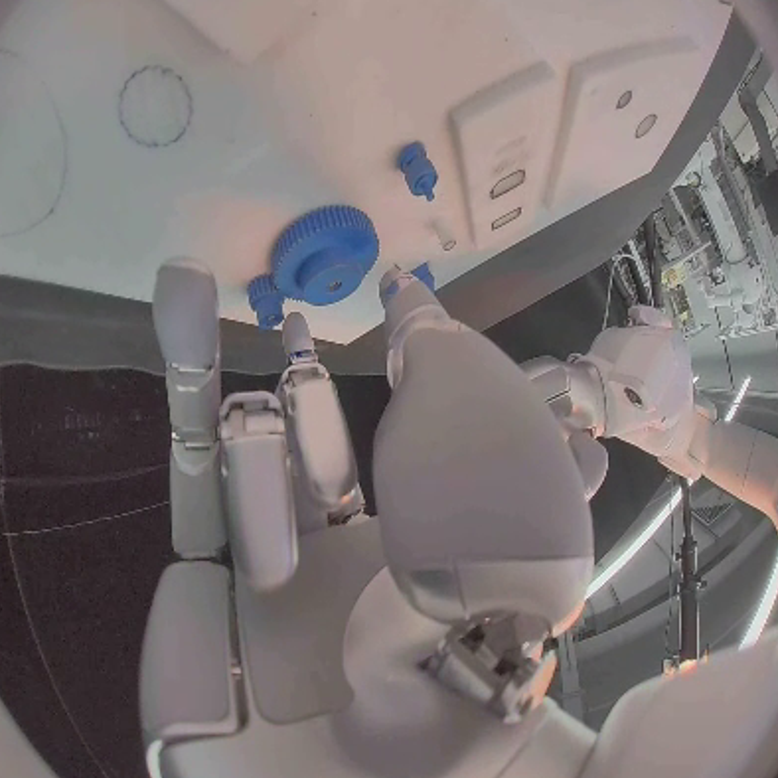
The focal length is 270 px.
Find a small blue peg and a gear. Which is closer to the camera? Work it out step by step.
Small blue peg: pixel (421, 168), depth ≈ 10.4 cm
Gear: pixel (322, 251), depth ≈ 13.0 cm
Comparison: 10.4 < 13.0
Closer: small blue peg
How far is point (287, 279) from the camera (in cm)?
13.8
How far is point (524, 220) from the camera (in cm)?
18.0
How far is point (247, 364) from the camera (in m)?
0.265
